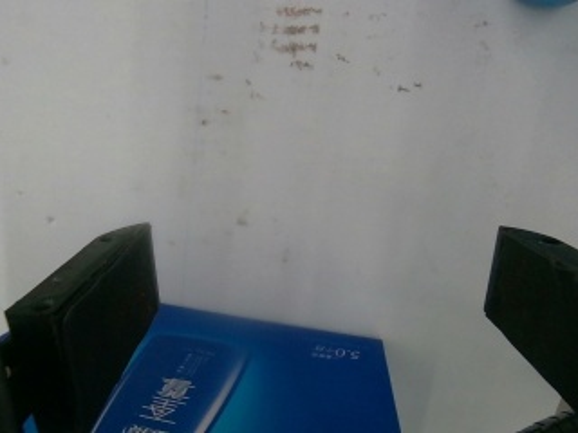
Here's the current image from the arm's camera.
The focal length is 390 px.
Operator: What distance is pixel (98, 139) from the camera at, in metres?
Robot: 0.289 metres
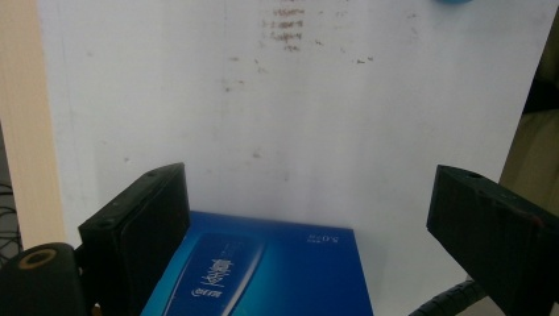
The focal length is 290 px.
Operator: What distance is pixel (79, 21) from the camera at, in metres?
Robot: 0.300 metres
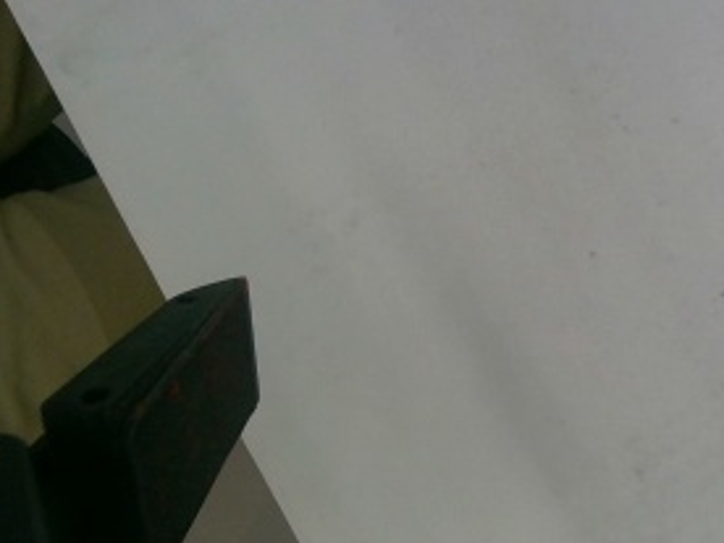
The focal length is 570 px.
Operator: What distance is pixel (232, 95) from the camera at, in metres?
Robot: 0.247 metres
